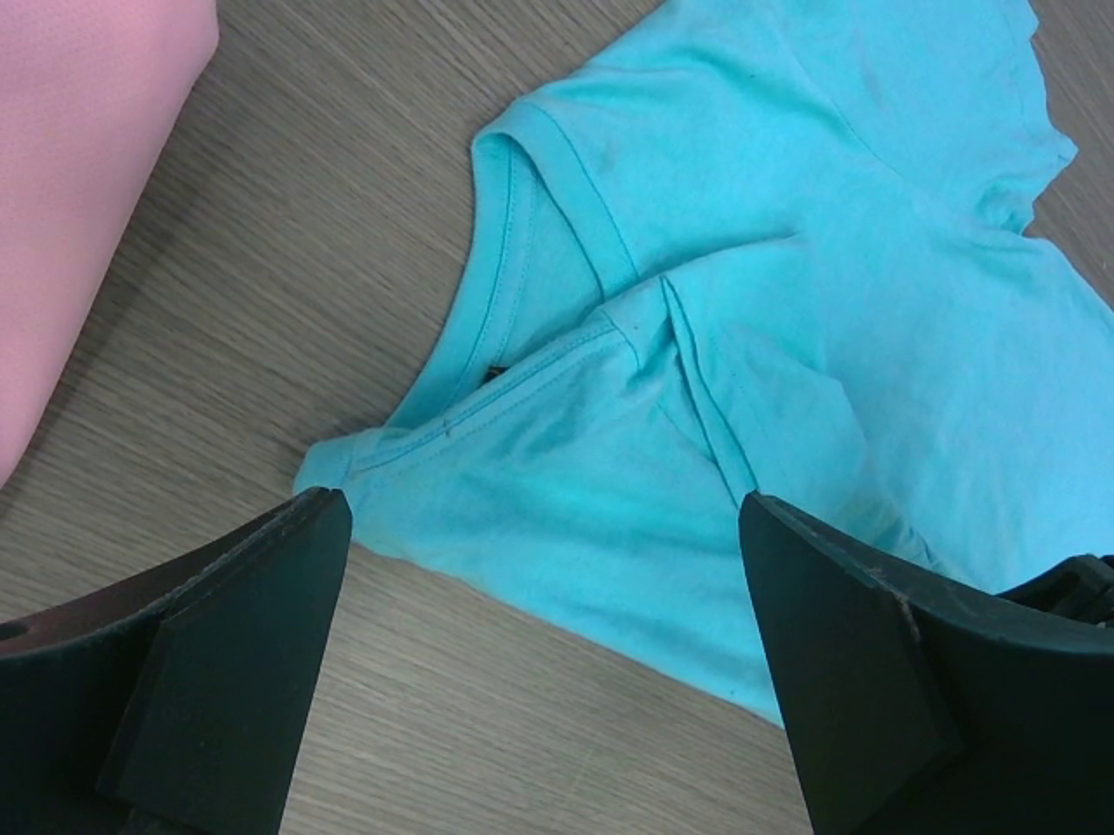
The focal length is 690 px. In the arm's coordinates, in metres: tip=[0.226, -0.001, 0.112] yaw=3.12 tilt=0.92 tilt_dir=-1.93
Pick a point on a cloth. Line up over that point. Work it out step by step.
Cloth: at (756, 273)
Spot straight below the gripper: (444, 470)
Gap right in the picture ≈ 0.135 m
Gap up in the picture ≈ 0.076 m
Picture right, in the arm's axes = (cos(yaw), sin(yaw)) = (cos(3.12), sin(3.12)) = (-1.000, 0.022)
Picture up, in the arm's axes = (-sin(yaw), cos(yaw)) = (-0.022, -1.000)
Move = gap right × picture right + gap up × picture up = 0.135 × (-1.000, 0.022) + 0.076 × (-0.022, -1.000) = (-0.137, -0.073) m
Goal = tip + move = (0.226, -0.001) + (-0.137, -0.073) = (0.089, -0.074) m
Distance to move = √((-0.137)² + (-0.073)²) = 0.155 m
Lined up before moving (within 0.02 m)? 0.155 ≥ 0.02, so no
